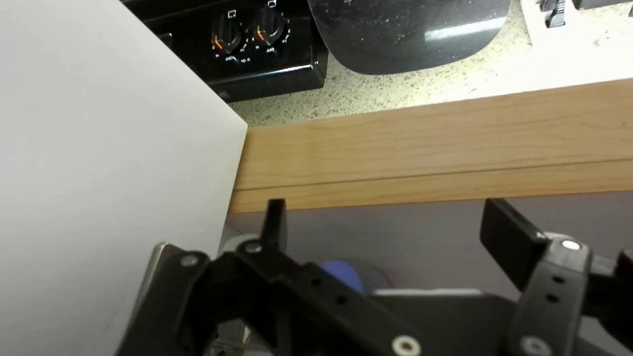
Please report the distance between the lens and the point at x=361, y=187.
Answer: 21.0 cm
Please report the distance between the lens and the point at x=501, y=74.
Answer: 56.1 cm
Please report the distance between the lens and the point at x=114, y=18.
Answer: 17.1 cm
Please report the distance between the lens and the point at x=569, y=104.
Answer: 19.8 cm
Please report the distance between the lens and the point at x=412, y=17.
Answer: 49.1 cm
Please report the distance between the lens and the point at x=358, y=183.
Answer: 21.2 cm
